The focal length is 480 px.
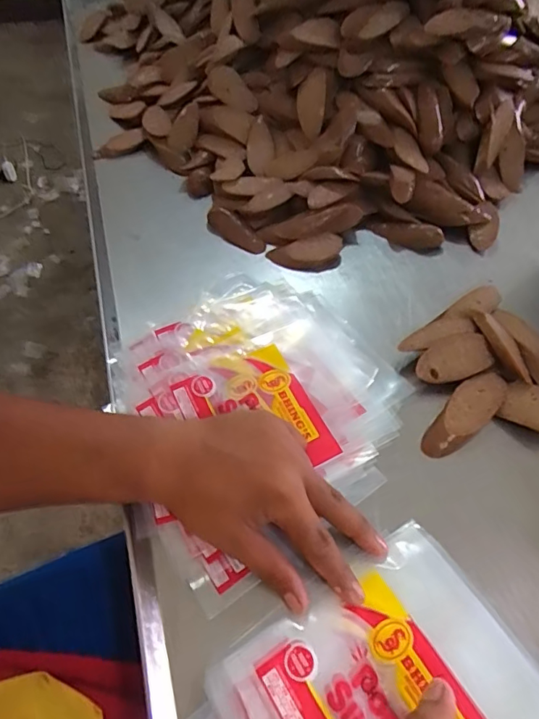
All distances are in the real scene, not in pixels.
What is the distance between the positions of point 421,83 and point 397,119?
61mm

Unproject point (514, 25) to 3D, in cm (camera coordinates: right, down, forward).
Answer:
(33.0, -45.0, 65.0)

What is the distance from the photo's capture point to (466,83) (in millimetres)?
661

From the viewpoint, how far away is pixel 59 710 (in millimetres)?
369

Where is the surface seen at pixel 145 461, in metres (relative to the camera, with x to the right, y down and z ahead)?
(-0.092, 0.075, 0.357)

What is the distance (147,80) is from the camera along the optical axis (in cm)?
76.2

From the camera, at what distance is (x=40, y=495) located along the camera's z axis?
1.208 ft

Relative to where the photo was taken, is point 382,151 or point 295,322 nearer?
point 295,322

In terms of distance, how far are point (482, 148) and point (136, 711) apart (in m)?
0.732

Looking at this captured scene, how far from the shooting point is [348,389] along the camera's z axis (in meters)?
0.461

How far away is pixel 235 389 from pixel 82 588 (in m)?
0.240

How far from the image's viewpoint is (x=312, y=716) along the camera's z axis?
31.3 centimetres

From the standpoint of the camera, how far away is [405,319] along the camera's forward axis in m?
0.533

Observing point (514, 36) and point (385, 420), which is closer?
point (385, 420)

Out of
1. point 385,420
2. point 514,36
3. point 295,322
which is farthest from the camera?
point 514,36

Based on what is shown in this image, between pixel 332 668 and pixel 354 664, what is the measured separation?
0.016m

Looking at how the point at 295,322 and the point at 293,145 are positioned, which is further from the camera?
the point at 293,145

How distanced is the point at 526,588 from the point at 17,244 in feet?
5.952

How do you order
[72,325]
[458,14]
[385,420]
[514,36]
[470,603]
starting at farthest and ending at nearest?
[72,325] > [514,36] > [458,14] > [385,420] > [470,603]

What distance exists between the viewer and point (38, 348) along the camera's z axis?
144.9cm

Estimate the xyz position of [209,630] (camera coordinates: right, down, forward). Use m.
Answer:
(-0.043, 0.194, 0.345)

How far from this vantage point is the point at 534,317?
21.32 inches

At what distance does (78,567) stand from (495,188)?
0.693 metres
